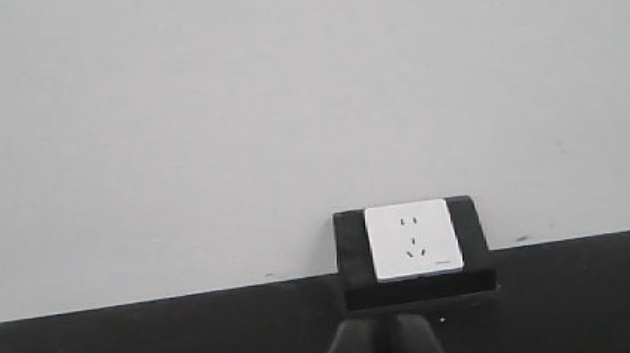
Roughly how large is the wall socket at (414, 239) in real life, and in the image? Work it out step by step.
Physical size ≈ 8.7 cm
Edge pixels: (370, 246), (455, 233)
Apparent size = √((455 - 370)² + (246 - 233)²) = 86 px
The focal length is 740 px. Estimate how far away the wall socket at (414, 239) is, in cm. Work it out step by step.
Distance = focal length × physical size / apparent size = 740 × 8.7 / 86 = 74.9 cm
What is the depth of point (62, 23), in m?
0.663
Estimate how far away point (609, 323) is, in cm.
64.1
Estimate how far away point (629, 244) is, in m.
0.785
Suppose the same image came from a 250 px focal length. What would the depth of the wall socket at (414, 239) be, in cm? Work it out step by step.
Distance = focal length × physical size / apparent size = 250 × 8.7 / 86 = 25.3 cm
